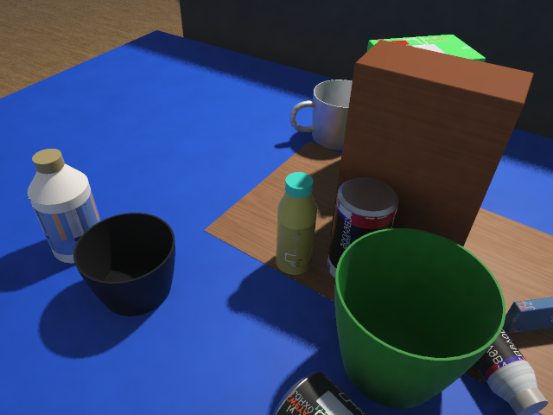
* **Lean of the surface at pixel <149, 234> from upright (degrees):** 10
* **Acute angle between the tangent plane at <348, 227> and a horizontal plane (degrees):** 90
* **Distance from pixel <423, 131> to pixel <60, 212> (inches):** 15.9
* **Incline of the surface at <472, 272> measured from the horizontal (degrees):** 85
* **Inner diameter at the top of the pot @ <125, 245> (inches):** 4.0
